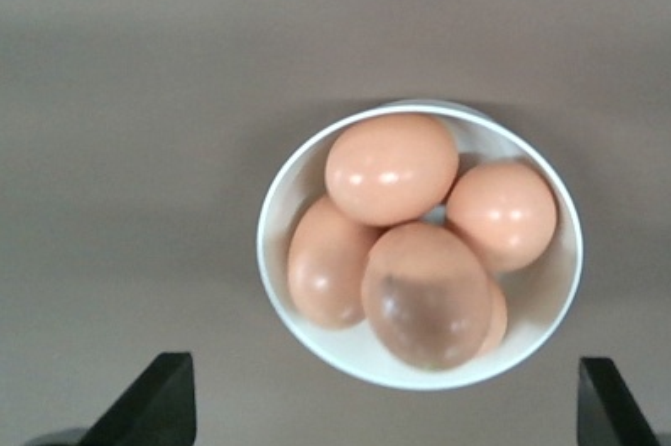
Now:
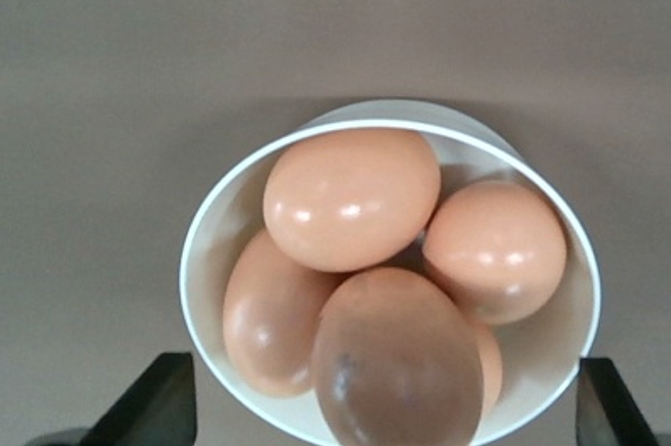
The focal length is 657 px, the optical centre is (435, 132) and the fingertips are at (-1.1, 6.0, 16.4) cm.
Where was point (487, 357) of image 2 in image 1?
[494, 300]
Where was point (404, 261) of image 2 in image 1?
[431, 219]
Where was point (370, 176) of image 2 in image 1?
[406, 151]
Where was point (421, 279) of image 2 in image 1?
[444, 231]
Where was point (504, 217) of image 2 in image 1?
[508, 184]
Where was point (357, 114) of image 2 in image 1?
[395, 104]
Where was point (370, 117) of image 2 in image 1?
[405, 104]
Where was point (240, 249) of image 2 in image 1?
[301, 216]
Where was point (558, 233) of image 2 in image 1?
[551, 200]
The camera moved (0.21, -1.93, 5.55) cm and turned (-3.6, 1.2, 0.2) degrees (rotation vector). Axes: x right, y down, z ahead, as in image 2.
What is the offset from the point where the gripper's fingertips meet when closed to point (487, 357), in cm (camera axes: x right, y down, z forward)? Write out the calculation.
Match in image 1: (494, 300)
Lens distortion: small
Without the rotation = (494, 300) rotated by (3.6, -1.2, -0.2) degrees = (480, 256)
Shift in y = 256 - 357 = -101 px
Pixels from centre = 256 - 132 = 124 px
Depth = (focal length × move down - pixels from centre × move ahead) / shift = (657 × (-1.93) - 124 × 5.55) / (-101) = (-1268.01 - 688.2) / (-101) = -1956.21 / (-101) = 19.4 cm
Right of the camera = (x - centre x) × depth / focal length = (487 - 435) × 19.4 / 657 = 1.5 cm
Down from the camera = (y - centre y) × depth / focal length = (357 - 132) × 19.4 / 657 = 6.6 cm
From the fingertips = (right, down, depth) - fingertips = (1.5, 6.6, 19.4) - (-1.1, 6.0, 16.4) = (2.6, 0.6, 3.0) cm
Between the fingers? no
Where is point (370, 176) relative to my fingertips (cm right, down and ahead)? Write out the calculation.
Match in image 1: (406, 151)
Lens distortion: small
Without the rotation = (406, 151) rotated by (3.6, -1.2, -0.2) degrees = (392, 110)
Shift in y = 110 - 176 = -66 px
Pixels from centre = 110 - 132 = -22 px
Depth = (focal length × move down - pixels from centre × move ahead) / shift = (657 × (-1.93) - (-22) × 5.55) / (-66) = (-1268.01 - (-122.1)) / (-66) = -1145.91 / (-66) = 17.4 cm
Right of the camera = (x - centre x) × depth / focal length = (370 - 435) × 17.4 / 657 = -1.7 cm
Down from the camera = (y - centre y) × depth / focal length = (176 - 132) × 17.4 / 657 = 1.2 cm
From the fingertips = (right, down, depth) - fingertips = (-1.7, 1.2, 17.4) - (-1.1, 6.0, 16.4) = (-0.6, -4.8, 1.0) cm
Between the fingers? no
